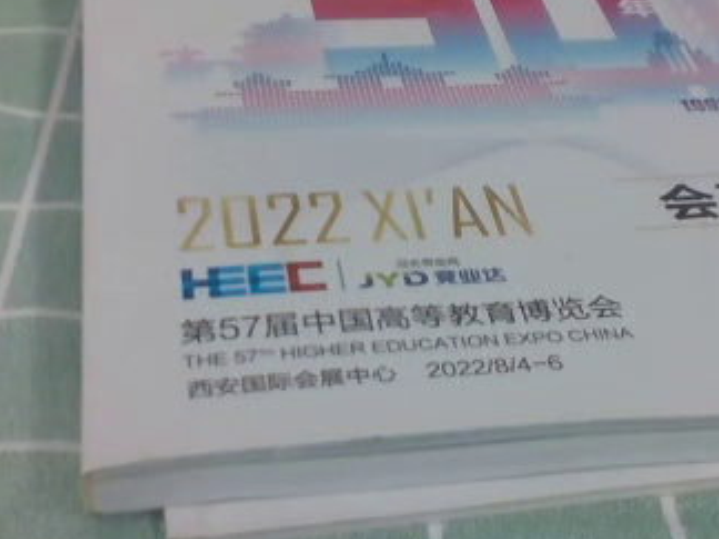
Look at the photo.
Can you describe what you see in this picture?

A thick white booklet for the 57th Higher Education Expo China in Xi'an lies on top of another white item, on a pale green surface with white lines.

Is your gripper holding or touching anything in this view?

No, nothing that can be seen

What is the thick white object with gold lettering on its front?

A printed book or catalogue

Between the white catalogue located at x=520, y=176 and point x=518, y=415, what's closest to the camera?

Point x=518, y=415.

